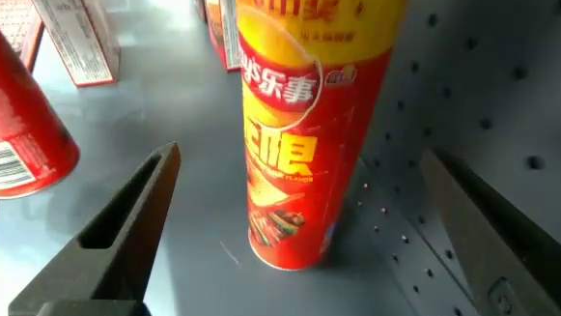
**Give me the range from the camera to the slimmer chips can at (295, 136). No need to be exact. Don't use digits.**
six inches

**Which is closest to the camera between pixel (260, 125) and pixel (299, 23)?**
pixel (299, 23)

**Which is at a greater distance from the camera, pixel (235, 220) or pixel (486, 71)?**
pixel (235, 220)

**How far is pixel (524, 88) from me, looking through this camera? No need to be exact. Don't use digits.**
five inches

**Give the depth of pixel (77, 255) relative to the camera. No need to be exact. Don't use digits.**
three inches

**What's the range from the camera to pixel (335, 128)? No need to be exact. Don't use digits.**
five inches

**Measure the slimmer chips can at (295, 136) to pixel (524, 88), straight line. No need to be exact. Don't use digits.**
four inches

